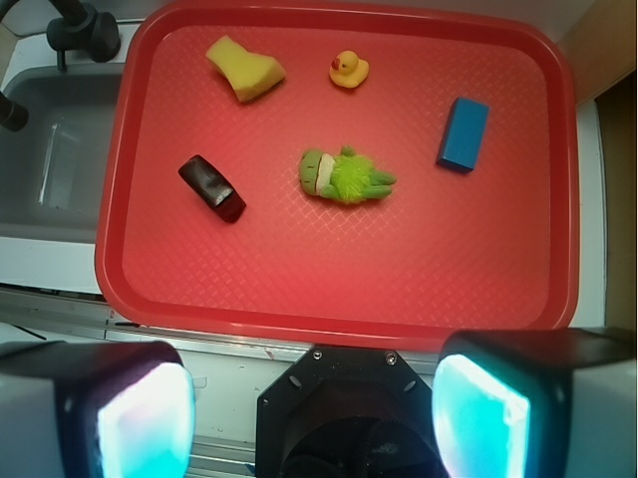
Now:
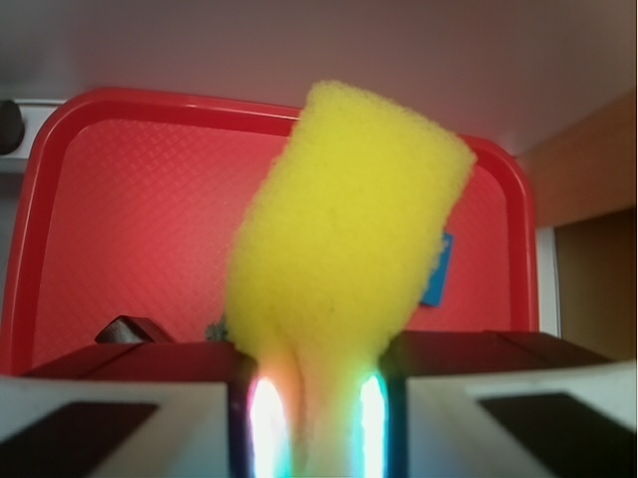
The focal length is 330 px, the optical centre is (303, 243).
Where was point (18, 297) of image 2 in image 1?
[119, 159]
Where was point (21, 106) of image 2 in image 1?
[117, 24]
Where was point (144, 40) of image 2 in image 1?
out of view
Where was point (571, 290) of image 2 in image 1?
[615, 166]
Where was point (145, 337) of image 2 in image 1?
[218, 174]
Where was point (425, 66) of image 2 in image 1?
out of view
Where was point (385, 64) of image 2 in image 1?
out of view
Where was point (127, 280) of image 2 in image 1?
[202, 148]
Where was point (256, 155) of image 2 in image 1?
[306, 46]
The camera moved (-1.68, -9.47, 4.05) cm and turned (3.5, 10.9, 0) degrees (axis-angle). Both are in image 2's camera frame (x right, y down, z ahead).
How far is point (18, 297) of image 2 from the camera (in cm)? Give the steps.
Same point in image 1: (119, 159)
Lens distortion: too large to triangulate
Depth ~ 21.0 cm
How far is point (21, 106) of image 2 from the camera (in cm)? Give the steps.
Same point in image 1: (117, 24)
Lens distortion: too large to triangulate
Depth ~ 24.9 cm
